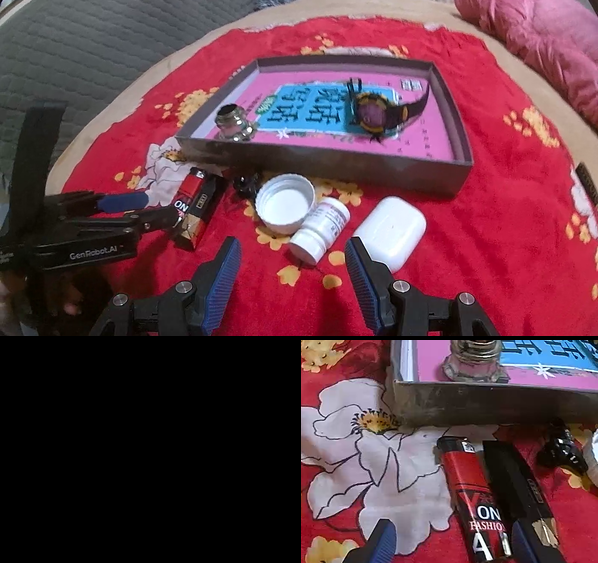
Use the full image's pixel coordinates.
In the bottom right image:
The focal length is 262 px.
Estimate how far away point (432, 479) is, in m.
0.15
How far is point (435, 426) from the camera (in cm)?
16.7
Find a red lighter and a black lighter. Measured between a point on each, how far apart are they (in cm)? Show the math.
Red lighter: at (478, 504), depth ≈ 13.6 cm
Black lighter: at (521, 491), depth ≈ 13.8 cm
Gap in the image plane ≈ 2.4 cm
Depth gap = 13.8 - 13.6 = 0.2 cm
Total distance = sqrt(gap in the image plane^2 + depth gap^2) = sqrt(2.4^2 + 0.2^2) = 2.4 cm
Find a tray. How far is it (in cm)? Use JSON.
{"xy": [544, 410], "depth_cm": 16.6}
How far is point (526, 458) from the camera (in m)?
0.17
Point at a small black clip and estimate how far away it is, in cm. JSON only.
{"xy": [559, 449], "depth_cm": 15.9}
